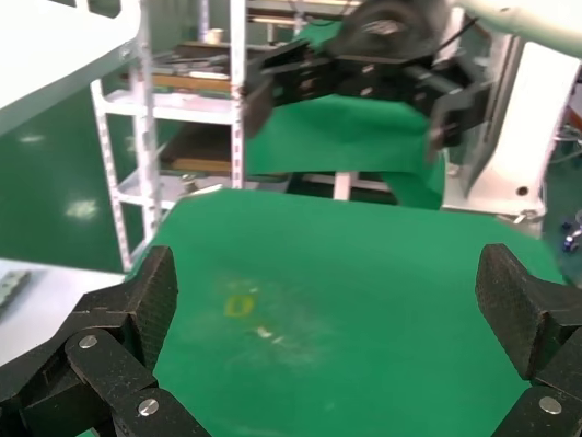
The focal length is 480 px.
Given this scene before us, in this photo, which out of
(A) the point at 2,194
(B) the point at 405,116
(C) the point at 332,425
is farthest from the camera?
(A) the point at 2,194

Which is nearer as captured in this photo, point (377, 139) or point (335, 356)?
point (335, 356)

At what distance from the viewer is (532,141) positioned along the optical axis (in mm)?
1304

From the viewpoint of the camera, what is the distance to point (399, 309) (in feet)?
2.08

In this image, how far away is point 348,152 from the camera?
167.8 centimetres

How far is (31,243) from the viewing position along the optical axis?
198.3 centimetres

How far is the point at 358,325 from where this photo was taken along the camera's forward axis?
59.9 centimetres

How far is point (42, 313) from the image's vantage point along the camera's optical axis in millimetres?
707

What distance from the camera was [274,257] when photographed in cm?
70.7

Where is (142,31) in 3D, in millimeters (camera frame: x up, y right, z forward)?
(242, -192, 619)

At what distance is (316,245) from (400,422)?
0.32 metres

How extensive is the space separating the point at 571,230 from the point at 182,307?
2.34m

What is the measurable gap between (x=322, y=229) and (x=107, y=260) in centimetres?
139.9

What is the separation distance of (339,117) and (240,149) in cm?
37.5

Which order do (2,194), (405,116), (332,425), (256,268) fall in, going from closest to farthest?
(332,425) → (256,268) → (405,116) → (2,194)

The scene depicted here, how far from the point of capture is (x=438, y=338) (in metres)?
0.59

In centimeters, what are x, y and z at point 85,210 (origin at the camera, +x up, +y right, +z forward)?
(3.5, -95.3, 220.9)

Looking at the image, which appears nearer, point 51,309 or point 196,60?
point 51,309

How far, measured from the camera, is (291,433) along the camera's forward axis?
463 millimetres

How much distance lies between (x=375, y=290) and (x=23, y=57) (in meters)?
0.51

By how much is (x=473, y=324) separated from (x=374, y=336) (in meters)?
0.14

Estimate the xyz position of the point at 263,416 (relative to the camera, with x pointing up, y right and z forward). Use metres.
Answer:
(-0.200, -0.028, 0.476)

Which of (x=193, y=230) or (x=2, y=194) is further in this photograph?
(x=2, y=194)
